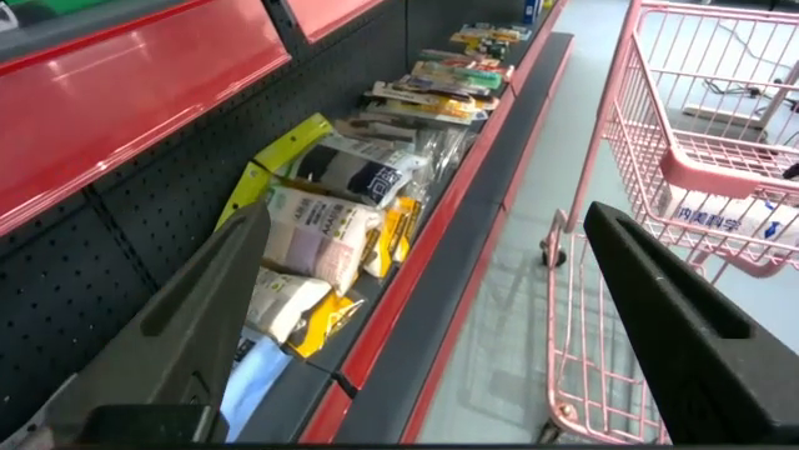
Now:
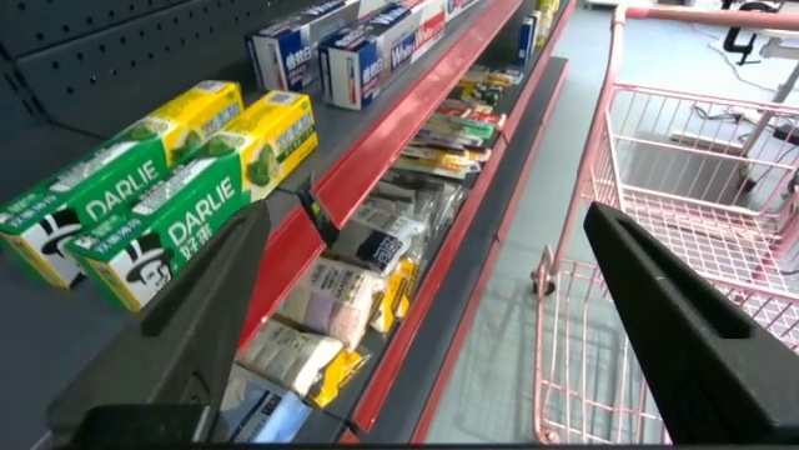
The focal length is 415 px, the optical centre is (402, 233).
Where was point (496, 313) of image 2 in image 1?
[502, 285]
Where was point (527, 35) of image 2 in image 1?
out of view
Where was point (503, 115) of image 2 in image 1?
[511, 66]
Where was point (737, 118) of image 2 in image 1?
[753, 92]
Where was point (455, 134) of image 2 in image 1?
[458, 84]
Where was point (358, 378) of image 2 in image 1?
[350, 326]
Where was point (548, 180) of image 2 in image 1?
[556, 152]
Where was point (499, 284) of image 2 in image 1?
[506, 255]
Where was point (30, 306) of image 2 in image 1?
out of view
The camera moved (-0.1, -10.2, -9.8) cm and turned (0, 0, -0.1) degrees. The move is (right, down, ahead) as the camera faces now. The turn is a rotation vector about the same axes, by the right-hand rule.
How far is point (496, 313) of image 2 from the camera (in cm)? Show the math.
In image 1: (502, 285)
Lens distortion: small
Without the rotation = (502, 285) rotated by (0, 0, 0.1) degrees = (502, 285)
Parallax in y = 285 - 313 = -28 px
Pixels from centre = 285 - 233 = 52 px
Depth = (focal length * move down - pixels from centre * move ahead) / parallax = (415 * (-10.2) - 52 * (-9.8)) / (-28) = (-4233 - (-509.6)) / (-28) = -3723.4 / (-28) = 133.0 cm
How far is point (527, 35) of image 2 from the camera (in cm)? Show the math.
In image 1: out of view, so can't triangulate
Depth by eye: about 139.6 cm
